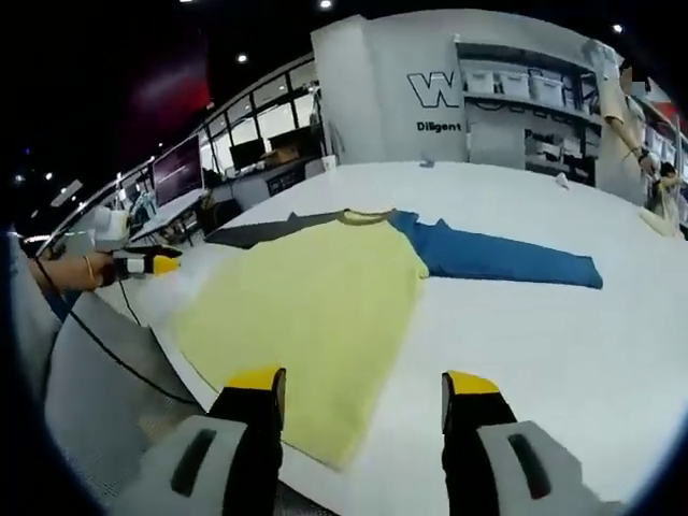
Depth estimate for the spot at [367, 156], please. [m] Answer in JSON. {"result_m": 2.52}
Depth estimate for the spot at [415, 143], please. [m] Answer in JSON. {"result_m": 2.41}
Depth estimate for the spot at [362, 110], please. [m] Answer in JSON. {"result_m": 2.18}
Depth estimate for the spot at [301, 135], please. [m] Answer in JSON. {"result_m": 3.08}
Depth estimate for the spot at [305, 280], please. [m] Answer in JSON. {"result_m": 0.33}
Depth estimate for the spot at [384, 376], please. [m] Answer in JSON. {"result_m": 0.19}
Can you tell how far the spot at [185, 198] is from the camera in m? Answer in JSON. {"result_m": 0.66}
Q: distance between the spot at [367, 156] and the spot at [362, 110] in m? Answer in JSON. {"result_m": 0.59}
